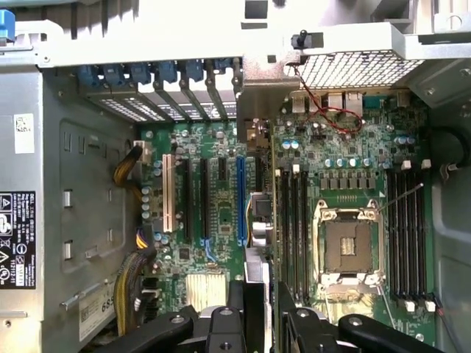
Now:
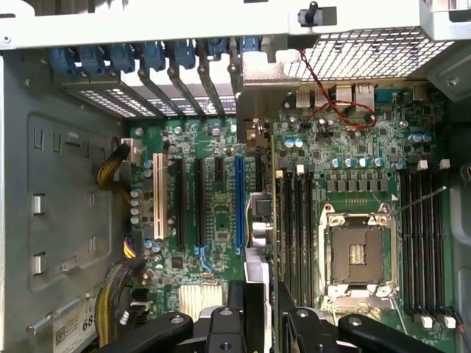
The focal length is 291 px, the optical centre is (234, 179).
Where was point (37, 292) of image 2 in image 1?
[67, 274]
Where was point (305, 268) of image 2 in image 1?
[300, 259]
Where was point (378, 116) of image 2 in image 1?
[367, 120]
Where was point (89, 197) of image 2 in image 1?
[107, 193]
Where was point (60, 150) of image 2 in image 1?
[84, 151]
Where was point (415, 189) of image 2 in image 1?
[400, 186]
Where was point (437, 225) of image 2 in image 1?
[420, 219]
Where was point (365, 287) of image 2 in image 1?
[355, 276]
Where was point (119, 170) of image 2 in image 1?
[132, 170]
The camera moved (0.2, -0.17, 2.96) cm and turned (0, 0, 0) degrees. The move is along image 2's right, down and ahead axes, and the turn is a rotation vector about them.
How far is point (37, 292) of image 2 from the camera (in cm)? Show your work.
In image 1: (67, 274)
Lens distortion: small
Without the rotation = (67, 274) rotated by (0, 0, 0) degrees = (67, 274)
Shift in x = 67 - 37 = 30 px
Pixels from centre = 67 - 234 = -167 px
Depth = (focal length · move right - pixels from centre · move ahead) / shift = (291 · 0.2 - (-167) · 2.96) / 30 = (58.2 - (-494.32)) / 30 = 552.52 / 30 = 18.4 cm
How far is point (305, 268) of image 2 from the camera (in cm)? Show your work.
In image 1: (300, 259)
Lens distortion: small
Without the rotation = (300, 259) rotated by (0, 0, 0) degrees = (300, 259)
Shift in y = 259 - 268 = -9 px, too small to triangulate
Depth by eye ≈ 29.0 cm
